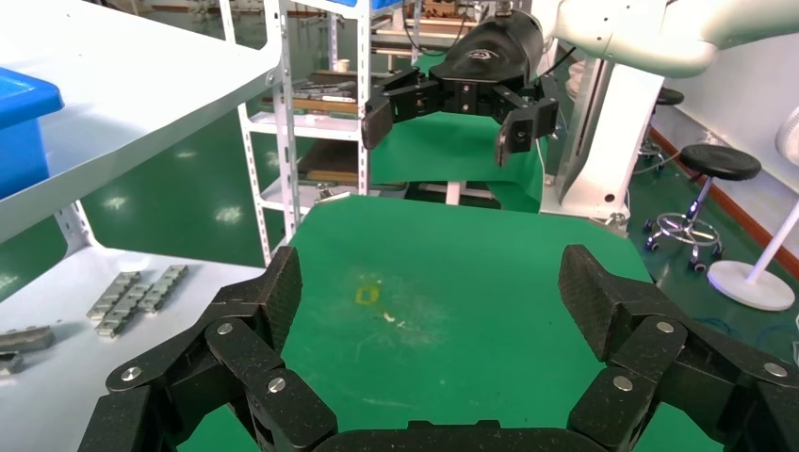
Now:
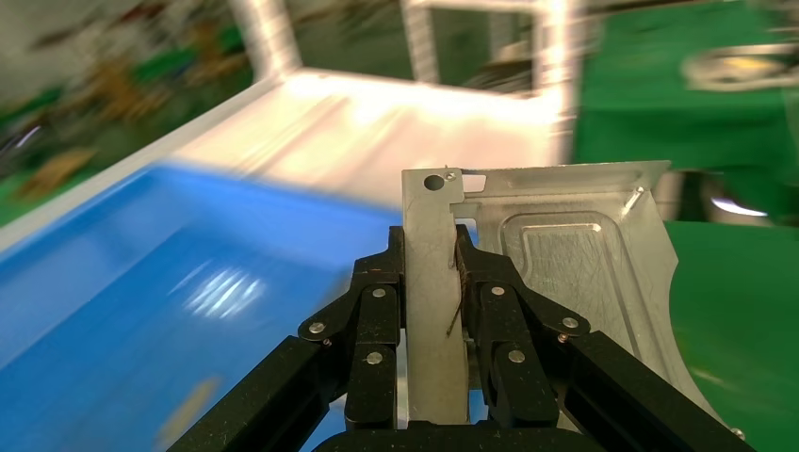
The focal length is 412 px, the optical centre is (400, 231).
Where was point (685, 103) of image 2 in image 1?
[455, 123]
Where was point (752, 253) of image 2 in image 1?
[452, 228]
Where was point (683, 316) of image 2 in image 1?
[379, 273]
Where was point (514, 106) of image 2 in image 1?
[228, 54]
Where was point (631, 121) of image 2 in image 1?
[415, 135]
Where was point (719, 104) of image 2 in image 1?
[478, 127]
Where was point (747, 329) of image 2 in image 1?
[425, 282]
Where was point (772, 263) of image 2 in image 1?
[463, 234]
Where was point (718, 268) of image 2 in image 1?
[423, 238]
